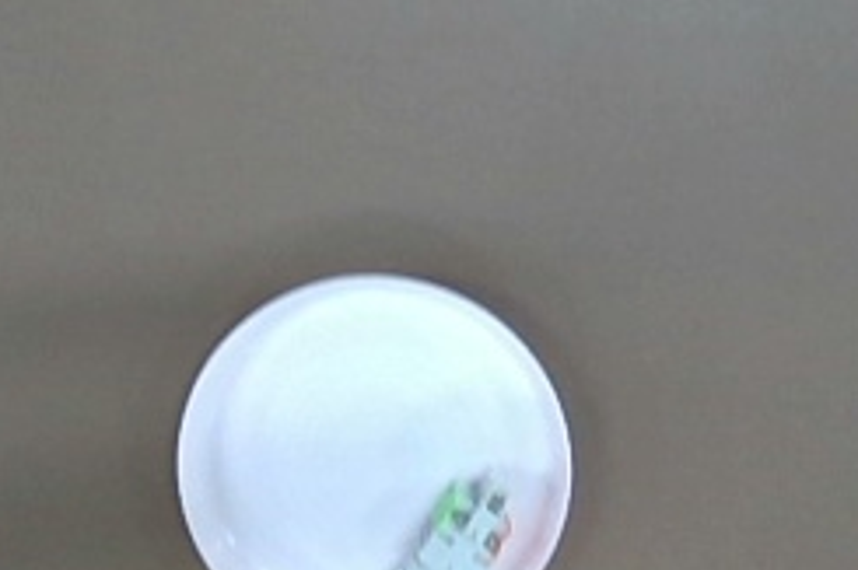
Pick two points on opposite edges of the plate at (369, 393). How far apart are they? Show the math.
Actual size ≈ 18.3 cm
Edges: (180, 468), (569, 468)
Size in pixels = 569 - 180 = 389 px
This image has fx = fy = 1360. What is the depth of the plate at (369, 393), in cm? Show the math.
Distance = focal length × actual size / size in pixels = 1360 × 18.3 / 389 = 64.0 cm
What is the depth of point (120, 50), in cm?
62.9
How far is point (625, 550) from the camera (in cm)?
65.6
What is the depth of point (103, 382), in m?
0.65
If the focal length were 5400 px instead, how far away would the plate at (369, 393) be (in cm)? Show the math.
Distance = focal length × actual size / size in pixels = 5400 × 18.3 / 389 = 254.0 cm
